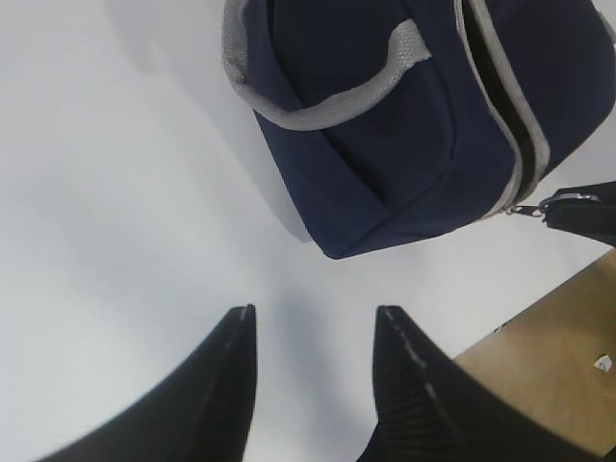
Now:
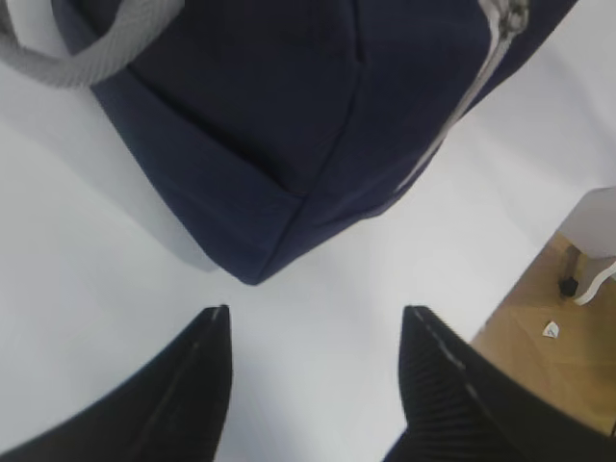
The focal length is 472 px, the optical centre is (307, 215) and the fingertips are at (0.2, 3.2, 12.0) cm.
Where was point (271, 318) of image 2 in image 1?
[339, 283]
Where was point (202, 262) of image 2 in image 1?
[301, 234]
